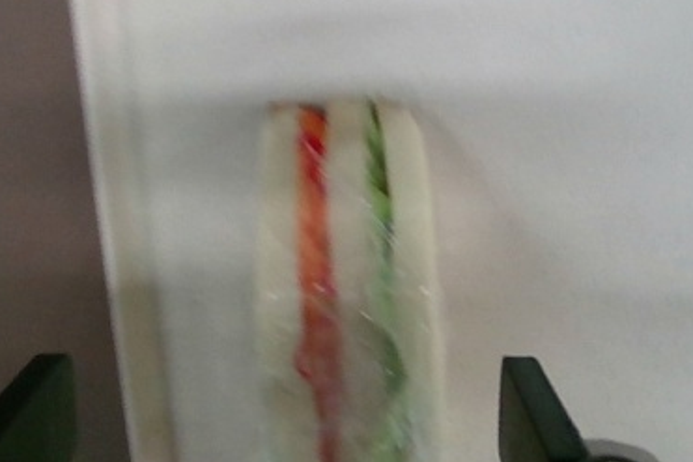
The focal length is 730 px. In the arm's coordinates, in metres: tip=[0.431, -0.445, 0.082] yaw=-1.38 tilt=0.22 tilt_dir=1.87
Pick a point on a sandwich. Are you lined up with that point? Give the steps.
Sandwich: pixel (348, 330)
Spot straight below the gripper: (316, 324)
Error right in the picture ≈ 0.008 m
Error up in the picture ≈ -0.002 m
Picture right, in the arm's axes = (cos(yaw), sin(yaw)) = (cos(-1.38), sin(-1.38)) = (0.190, -0.982)
Picture up, in the arm's axes = (-sin(yaw), cos(yaw)) = (0.982, 0.190)
Move = error right × picture right + error up × picture up = 0.008 × (0.190, -0.982) + (-0.002) × (0.982, 0.190) = (0.000, -0.008) m
Target = tip + move = (0.431, -0.445) + (0.000, -0.008) = (0.431, -0.453) m
Length of the move = √(0.000² + (-0.008)²) = 0.008 m
Lined up (within 0.02 m)? 0.008 < 0.02, so yes
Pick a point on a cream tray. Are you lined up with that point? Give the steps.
Cream tray: pixel (678, 51)
Spot straight below the gripper: (316, 324)
Error right in the picture ≈ 0.094 m
Error up in the picture ≈ 0.064 m
Picture right, in the arm's axes = (cos(yaw), sin(yaw)) = (cos(-1.38), sin(-1.38)) = (0.190, -0.982)
Picture up, in the arm's axes = (-sin(yaw), cos(yaw)) = (0.982, 0.190)
Move = error right × picture right + error up × picture up = 0.094 × (0.190, -0.982) + 0.064 × (0.982, 0.190) = (0.081, -0.080) m
Target = tip + move = (0.431, -0.445) + (0.081, -0.080) = (0.512, -0.525) m
Length of the move = √(0.081² + (-0.080)²) = 0.114 m
Lined up (within 0.02 m)? 0.114 ≥ 0.02, so no
